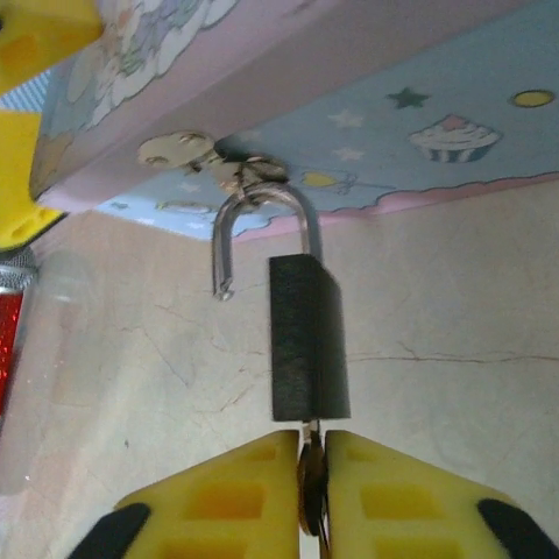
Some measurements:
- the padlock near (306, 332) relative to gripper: left 0.1 centimetres, up 2.8 centimetres, forward 0.2 centimetres
